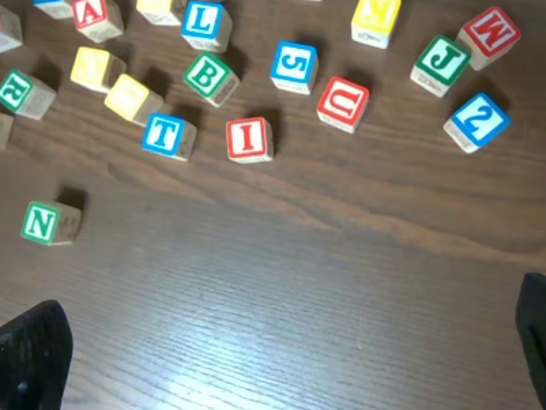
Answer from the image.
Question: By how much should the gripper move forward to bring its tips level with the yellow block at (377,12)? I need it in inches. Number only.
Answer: 10.8

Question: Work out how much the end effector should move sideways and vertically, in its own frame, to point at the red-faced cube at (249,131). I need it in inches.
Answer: 0.9 left, 1.8 down

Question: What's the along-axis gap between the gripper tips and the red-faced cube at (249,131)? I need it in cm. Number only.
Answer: 24.1

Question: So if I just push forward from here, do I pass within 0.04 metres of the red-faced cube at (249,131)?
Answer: No

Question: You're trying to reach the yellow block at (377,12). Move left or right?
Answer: right

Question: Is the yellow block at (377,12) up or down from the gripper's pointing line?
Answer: up

